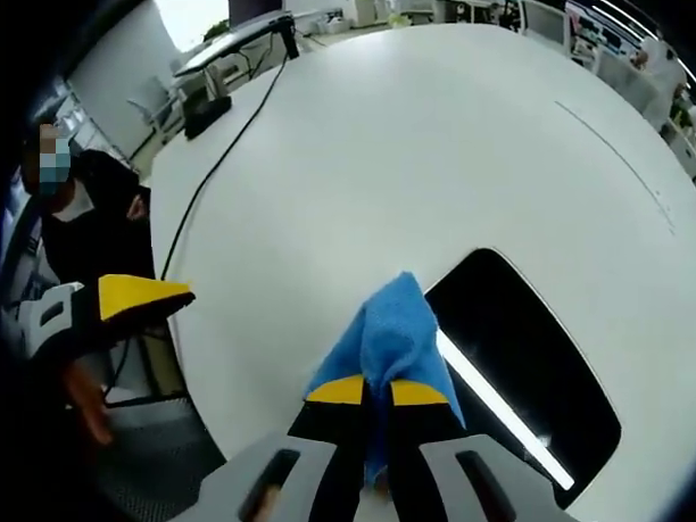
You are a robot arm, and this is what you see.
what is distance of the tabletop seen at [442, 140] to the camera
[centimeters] 19 cm
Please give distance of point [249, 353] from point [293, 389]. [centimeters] 4 cm
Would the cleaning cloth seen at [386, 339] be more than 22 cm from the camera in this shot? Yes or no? no
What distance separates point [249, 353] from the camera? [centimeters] 15 cm
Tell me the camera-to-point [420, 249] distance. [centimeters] 16 cm
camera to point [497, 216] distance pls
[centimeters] 15 cm
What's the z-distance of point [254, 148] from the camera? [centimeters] 24 cm
